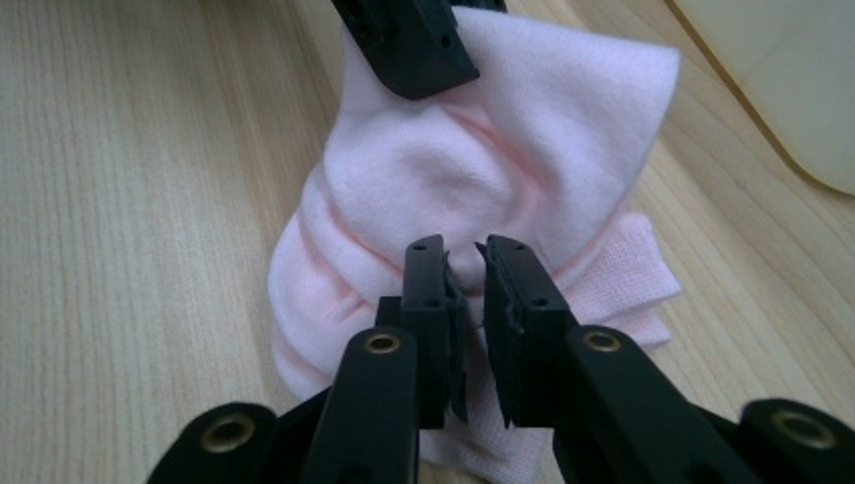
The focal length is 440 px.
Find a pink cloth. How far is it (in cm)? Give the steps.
Location: (509, 156)
Endpoints: (300, 204), (625, 201)
Apparent size = √((625 − 300)² + (204 − 201)²) = 325 px
True size ≈ 7.1 cm
Distance = focal length × true size / apparent size = 440 × 7.1 / 325 = 9.6 cm
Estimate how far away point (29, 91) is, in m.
0.128
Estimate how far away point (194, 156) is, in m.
0.126
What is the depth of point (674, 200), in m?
0.141
